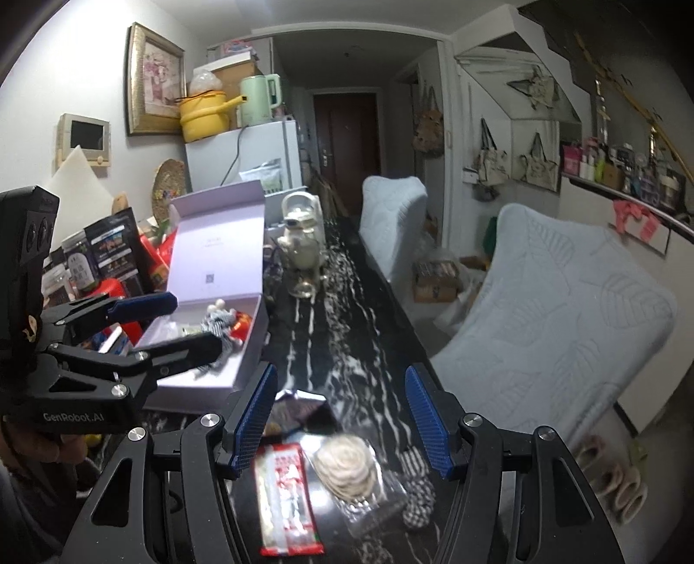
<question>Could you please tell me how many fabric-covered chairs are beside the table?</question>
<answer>Two chairs</answer>
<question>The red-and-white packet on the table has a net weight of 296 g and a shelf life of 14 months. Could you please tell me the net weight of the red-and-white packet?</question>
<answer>The red-and-white packet has a net weight of 296 g.</answer>
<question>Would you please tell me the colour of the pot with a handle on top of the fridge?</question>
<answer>Yellow</answer>
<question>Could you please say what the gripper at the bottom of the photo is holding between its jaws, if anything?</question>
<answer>Nothing</answer>
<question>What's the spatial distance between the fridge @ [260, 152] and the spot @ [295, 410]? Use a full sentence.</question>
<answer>Measured point to point, the fridge @ [260, 152] and the spot @ [295, 410] are 1060 mm apart.</answer>
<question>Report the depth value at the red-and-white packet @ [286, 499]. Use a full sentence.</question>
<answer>Along the camera's viewing axis, the red-and-white packet @ [286, 499] is 209 mm out.</answer>
